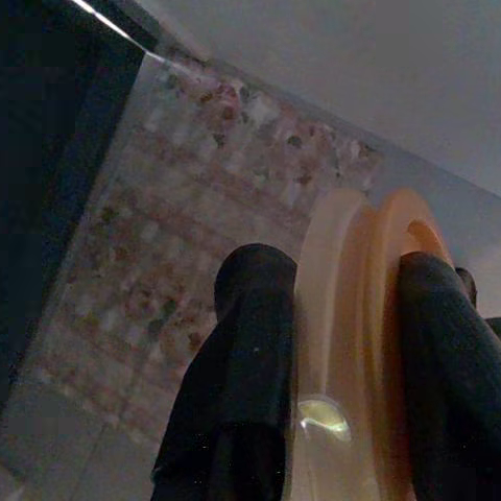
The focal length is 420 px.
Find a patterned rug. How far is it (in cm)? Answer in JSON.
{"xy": [223, 169], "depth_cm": 68.7}
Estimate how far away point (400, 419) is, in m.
0.069
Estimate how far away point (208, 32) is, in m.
0.578
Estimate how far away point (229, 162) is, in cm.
68.5
